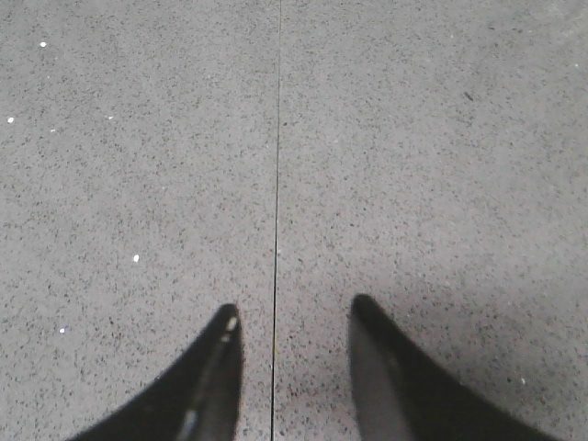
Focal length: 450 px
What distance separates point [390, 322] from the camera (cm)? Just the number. 9.7
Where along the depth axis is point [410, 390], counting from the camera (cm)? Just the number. 7.3
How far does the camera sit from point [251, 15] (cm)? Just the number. 47.0
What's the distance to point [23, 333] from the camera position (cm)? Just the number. 33.4
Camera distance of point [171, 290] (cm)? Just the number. 34.2
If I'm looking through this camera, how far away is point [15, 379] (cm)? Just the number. 32.0
